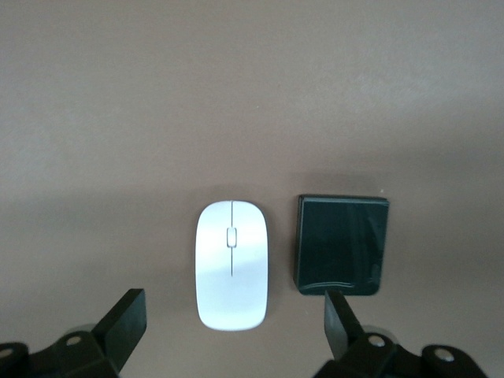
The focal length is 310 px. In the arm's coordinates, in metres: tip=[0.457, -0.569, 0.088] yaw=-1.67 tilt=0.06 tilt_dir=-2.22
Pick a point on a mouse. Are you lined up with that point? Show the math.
Mouse: pixel (231, 232)
Spot straight below the gripper: (236, 263)
Error right in the picture ≈ -0.002 m
Error up in the picture ≈ 0.024 m
Picture right, in the arm's axes = (cos(yaw), sin(yaw)) = (cos(-1.67), sin(-1.67)) = (-0.099, -0.995)
Picture up, in the arm's axes = (-sin(yaw), cos(yaw)) = (0.995, -0.099)
Move = error right × picture right + error up × picture up = -0.002 × (-0.099, -0.995) + 0.024 × (0.995, -0.099) = (0.024, 0.000) m
Goal = tip + move = (0.457, -0.569) + (0.024, 0.000) = (0.481, -0.569) m
Length of the move = √(0.024² + 0.000²) = 0.024 m
Lined up (within 0.02 m)? 0.024 ≥ 0.02, so no
